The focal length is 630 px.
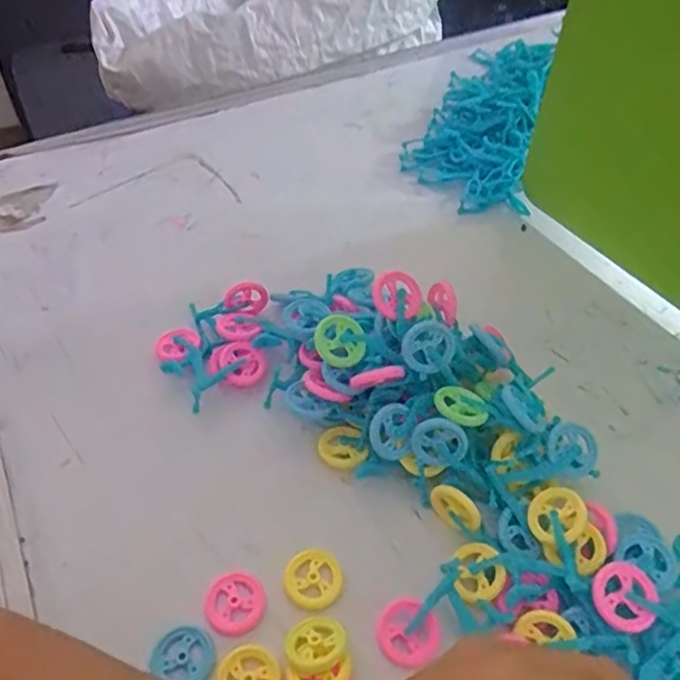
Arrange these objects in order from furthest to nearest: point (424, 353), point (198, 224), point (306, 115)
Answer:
point (306, 115) → point (198, 224) → point (424, 353)

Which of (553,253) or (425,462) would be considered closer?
(425,462)

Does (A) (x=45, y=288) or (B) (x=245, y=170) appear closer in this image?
(A) (x=45, y=288)

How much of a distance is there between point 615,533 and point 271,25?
21.89 inches

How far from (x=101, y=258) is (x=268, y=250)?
127 mm

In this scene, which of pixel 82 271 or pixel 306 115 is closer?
pixel 82 271

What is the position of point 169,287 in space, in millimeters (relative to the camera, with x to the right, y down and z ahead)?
(-126, -39, 466)

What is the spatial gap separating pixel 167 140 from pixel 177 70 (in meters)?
0.096

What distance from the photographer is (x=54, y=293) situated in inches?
18.06

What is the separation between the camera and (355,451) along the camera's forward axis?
1.202ft

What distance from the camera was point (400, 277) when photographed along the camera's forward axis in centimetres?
36.5

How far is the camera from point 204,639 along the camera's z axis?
307 mm

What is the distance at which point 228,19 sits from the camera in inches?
24.59

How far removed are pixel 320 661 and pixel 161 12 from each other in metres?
0.759

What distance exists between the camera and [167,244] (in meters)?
0.494

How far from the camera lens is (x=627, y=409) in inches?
15.75

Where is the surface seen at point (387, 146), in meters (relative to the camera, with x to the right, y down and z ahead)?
(0.044, -0.180, 0.590)

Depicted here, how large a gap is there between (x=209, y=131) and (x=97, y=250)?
0.175 metres

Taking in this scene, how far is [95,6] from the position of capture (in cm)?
65.9

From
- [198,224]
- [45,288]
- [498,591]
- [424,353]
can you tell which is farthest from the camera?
[198,224]

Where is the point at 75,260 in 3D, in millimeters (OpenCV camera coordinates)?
(-201, -60, 483)

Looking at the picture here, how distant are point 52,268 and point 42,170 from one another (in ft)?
0.439

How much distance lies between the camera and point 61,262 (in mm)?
479
